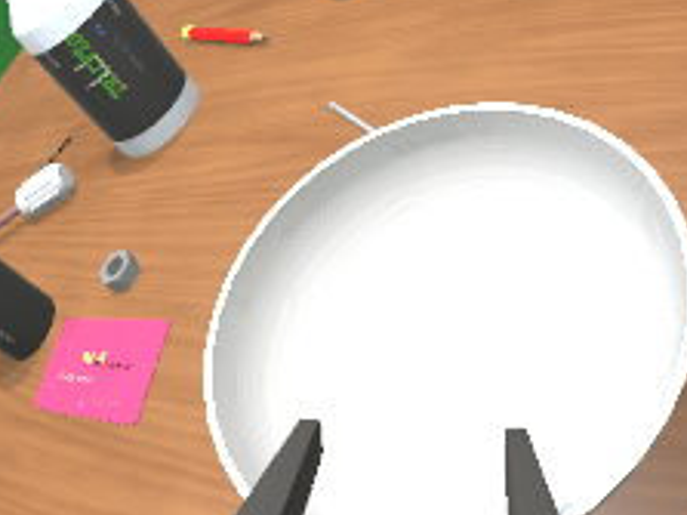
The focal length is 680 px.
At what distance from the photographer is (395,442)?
23.1cm

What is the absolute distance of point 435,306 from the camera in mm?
254

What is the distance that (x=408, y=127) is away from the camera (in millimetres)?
242

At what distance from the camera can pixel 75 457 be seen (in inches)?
12.09

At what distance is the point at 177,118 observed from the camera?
41.3 centimetres
